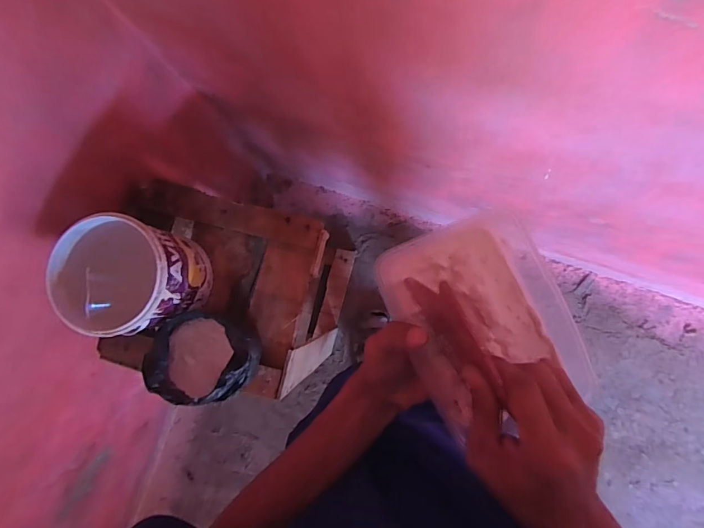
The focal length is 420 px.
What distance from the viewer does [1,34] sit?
0.56 meters

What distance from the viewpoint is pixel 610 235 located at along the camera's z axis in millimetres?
936

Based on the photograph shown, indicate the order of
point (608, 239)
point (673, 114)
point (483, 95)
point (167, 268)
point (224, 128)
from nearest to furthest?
point (673, 114) → point (483, 95) → point (167, 268) → point (608, 239) → point (224, 128)

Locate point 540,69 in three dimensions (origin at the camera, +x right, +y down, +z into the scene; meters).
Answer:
(0.210, -0.217, 0.469)

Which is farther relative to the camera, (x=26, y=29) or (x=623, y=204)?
(x=623, y=204)

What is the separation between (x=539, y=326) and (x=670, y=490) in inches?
52.58

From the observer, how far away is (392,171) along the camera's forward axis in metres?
1.05

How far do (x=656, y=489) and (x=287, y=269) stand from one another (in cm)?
130.0

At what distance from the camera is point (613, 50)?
0.40 m

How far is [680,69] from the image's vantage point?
393mm

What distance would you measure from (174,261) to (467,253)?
50.2cm

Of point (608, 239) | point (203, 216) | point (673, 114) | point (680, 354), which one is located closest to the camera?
point (673, 114)

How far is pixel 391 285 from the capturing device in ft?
1.20

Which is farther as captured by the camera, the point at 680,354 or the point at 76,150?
the point at 680,354

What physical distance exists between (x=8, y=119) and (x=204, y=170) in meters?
0.54

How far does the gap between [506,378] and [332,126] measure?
784 millimetres

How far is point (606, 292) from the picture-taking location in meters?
1.30

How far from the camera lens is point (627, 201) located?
72.8 cm

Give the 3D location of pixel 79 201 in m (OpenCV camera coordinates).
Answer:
(-0.485, -0.112, 0.761)

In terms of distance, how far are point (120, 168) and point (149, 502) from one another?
1102 millimetres

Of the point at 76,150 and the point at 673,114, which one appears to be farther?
the point at 76,150

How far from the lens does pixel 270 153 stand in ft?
4.28

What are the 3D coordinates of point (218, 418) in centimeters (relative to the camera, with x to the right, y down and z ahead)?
(-43.6, 50.5, 139.2)
